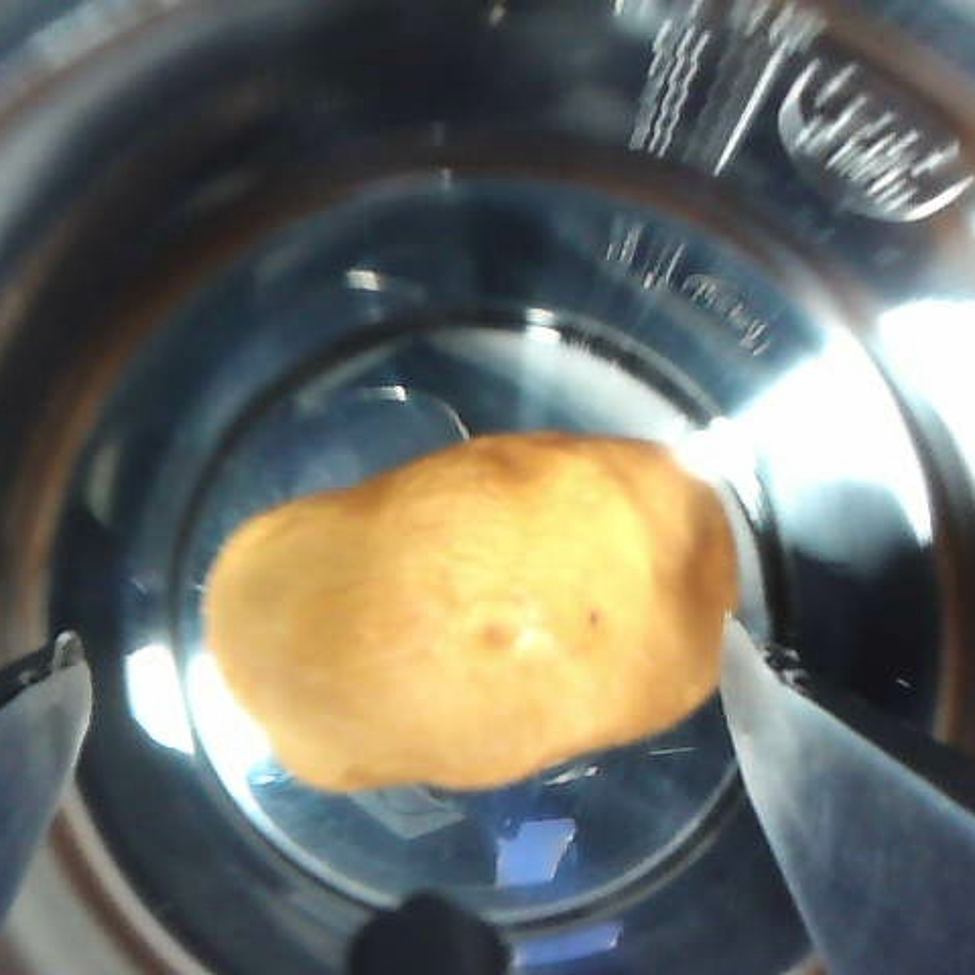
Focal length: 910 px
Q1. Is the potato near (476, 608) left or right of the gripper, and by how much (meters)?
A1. right: 0.010 meters

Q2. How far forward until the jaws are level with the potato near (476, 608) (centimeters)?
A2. approx. 1.0 centimeters

